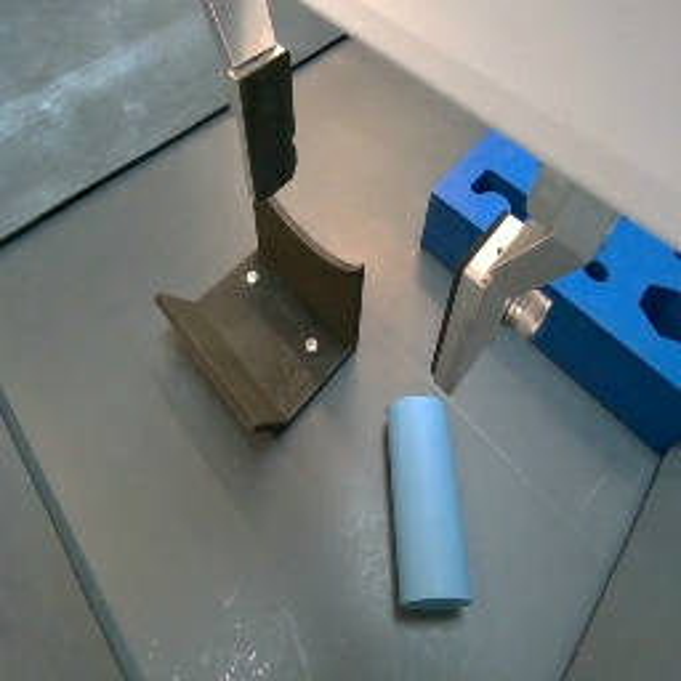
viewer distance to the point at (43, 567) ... 25 centimeters.
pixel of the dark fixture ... (270, 333)
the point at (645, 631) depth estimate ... 23 centimeters.
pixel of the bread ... Bread not visible.
